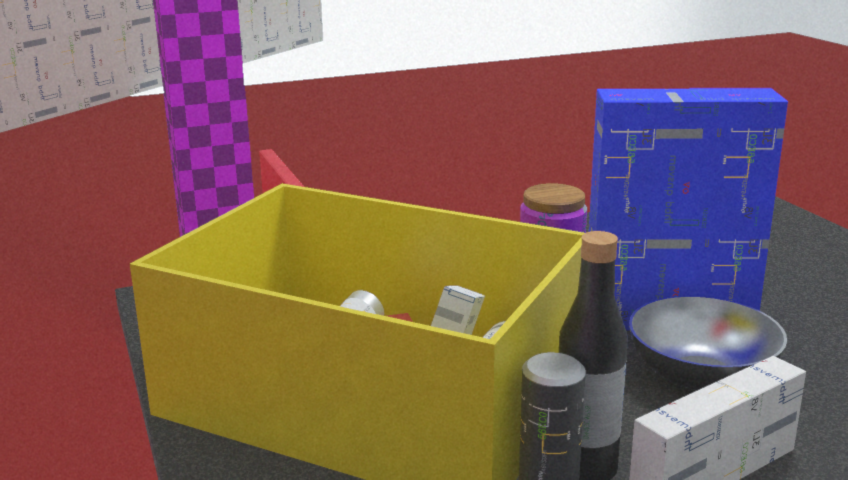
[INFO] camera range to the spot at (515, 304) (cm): 105.2
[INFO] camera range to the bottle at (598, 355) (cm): 83.0
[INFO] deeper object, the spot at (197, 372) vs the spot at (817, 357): spot at (817, 357)
